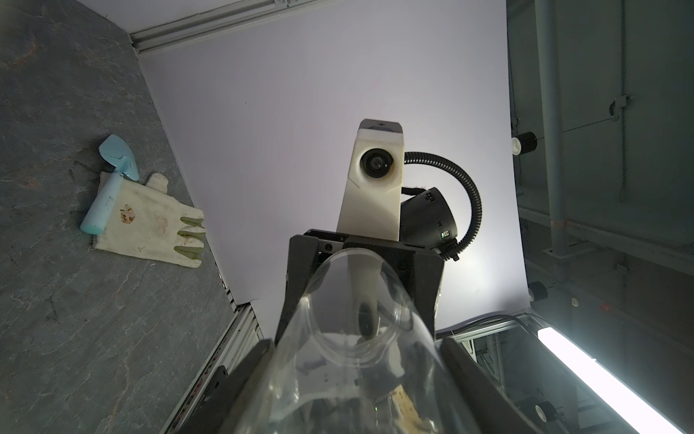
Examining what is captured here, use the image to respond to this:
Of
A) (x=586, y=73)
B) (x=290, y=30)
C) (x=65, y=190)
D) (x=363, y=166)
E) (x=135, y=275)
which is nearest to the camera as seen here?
(x=363, y=166)

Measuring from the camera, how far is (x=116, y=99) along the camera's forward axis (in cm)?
47.3

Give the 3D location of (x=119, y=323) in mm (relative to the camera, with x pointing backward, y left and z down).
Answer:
(-378, 359, 160)

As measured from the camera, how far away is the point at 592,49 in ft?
6.545

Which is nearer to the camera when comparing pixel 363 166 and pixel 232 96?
pixel 363 166

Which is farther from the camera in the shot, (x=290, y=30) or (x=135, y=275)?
(x=290, y=30)

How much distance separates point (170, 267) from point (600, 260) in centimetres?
317.9

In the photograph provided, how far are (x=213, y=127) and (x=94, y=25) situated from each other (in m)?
0.256

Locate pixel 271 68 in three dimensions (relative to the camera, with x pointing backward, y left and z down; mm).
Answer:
(-640, 206, -358)

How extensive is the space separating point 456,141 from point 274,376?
29.85 inches

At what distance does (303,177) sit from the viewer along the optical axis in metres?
0.709

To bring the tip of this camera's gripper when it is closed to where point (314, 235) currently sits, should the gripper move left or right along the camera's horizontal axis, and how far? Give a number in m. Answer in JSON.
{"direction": "left", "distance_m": 0.022}

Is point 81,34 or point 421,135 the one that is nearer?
point 81,34

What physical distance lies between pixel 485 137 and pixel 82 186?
88.9 cm

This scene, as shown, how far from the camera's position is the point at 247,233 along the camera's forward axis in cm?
73.3

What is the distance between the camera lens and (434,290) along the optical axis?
13.5cm

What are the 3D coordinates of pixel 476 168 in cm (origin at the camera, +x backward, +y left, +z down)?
(-72.8, -37.9, -12.7)

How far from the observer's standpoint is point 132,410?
1.205 feet

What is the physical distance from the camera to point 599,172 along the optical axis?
2.158 metres

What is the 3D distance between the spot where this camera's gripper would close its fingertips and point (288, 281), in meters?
0.046

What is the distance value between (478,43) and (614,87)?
226.5 cm

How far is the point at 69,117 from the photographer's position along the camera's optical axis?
37.9cm

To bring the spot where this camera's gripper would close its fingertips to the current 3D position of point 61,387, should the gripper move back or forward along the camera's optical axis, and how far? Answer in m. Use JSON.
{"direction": "forward", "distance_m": 0.199}

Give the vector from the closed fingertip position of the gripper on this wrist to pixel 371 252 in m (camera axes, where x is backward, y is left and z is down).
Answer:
(-0.044, -0.012, -0.030)

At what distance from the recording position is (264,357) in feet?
0.271

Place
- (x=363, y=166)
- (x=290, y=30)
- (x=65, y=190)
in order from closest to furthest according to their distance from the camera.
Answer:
(x=363, y=166) → (x=65, y=190) → (x=290, y=30)

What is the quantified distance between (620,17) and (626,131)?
800 mm
